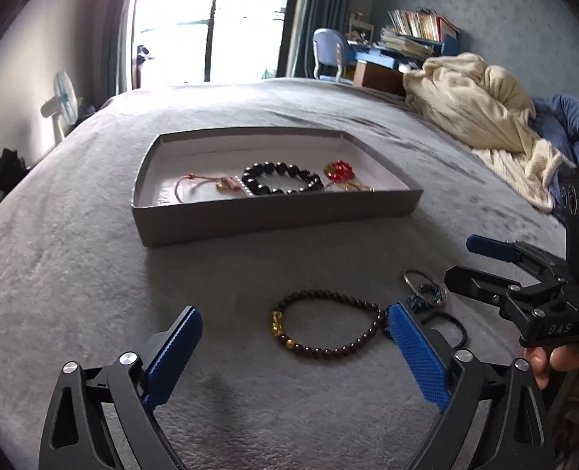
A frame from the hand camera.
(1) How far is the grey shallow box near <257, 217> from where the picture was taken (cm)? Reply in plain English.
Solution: Roughly 18.7 cm from the viewpoint.
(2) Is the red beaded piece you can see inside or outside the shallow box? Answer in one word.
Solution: Inside
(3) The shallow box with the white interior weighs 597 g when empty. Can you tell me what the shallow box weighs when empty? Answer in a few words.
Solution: 597 g
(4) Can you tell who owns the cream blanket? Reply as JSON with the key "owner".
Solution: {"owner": "cannot tell from the photo"}
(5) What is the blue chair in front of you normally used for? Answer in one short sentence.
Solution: It is normally used for sitting on.
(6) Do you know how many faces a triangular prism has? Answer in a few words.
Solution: Five faces
